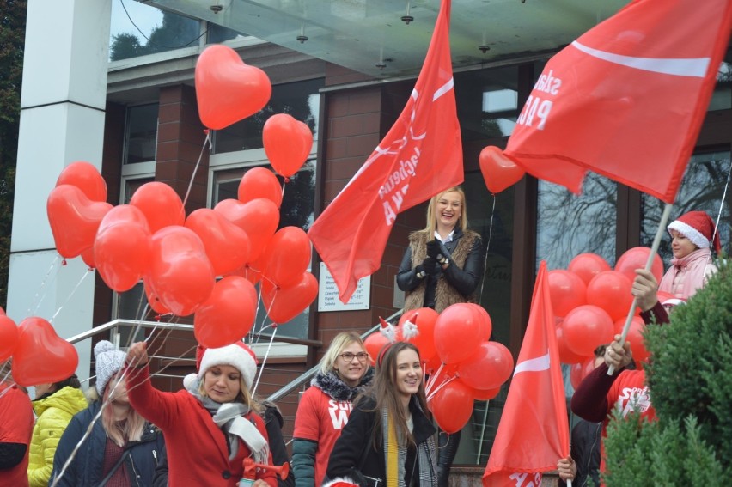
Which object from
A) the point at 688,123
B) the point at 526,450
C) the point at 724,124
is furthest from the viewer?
the point at 724,124

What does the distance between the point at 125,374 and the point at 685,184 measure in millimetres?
6251

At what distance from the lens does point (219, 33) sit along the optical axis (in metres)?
13.4

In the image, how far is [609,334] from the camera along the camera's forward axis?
7480 mm

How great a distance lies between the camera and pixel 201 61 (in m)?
7.28

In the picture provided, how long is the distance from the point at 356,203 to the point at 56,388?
254 centimetres

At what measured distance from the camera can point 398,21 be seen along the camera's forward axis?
10039 millimetres

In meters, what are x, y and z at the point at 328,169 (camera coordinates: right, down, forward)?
(-0.37, -0.73, 12.19)

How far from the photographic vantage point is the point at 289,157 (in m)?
7.81

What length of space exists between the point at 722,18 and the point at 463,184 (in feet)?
21.4

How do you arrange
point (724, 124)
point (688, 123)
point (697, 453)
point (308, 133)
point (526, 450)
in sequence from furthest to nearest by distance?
point (724, 124) > point (308, 133) > point (526, 450) > point (688, 123) > point (697, 453)

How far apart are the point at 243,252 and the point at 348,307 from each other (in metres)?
5.15

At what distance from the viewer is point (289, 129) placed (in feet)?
25.3

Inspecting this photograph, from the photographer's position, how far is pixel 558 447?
660 cm

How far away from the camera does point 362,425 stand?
6270mm

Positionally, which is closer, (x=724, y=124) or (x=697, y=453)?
(x=697, y=453)

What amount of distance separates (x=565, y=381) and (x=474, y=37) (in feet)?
10.0

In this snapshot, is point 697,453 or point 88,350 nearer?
point 697,453

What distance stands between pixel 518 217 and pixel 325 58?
7.42 feet

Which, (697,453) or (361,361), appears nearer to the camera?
(697,453)

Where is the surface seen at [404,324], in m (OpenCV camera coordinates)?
(0.24, 0.50, 7.63)

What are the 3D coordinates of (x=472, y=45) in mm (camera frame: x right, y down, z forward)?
(913, -1707, 10648)

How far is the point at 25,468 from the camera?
7.39 m
